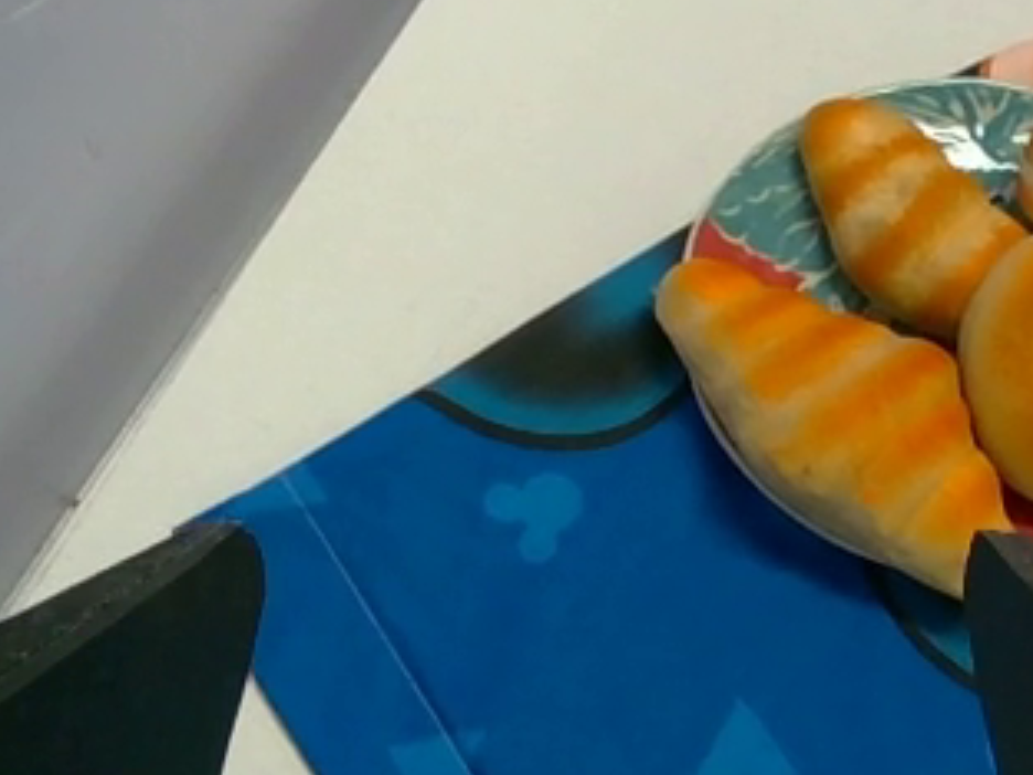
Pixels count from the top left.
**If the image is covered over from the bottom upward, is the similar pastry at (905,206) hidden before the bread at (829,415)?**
No.

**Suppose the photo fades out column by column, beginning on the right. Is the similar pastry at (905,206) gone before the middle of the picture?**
Yes.

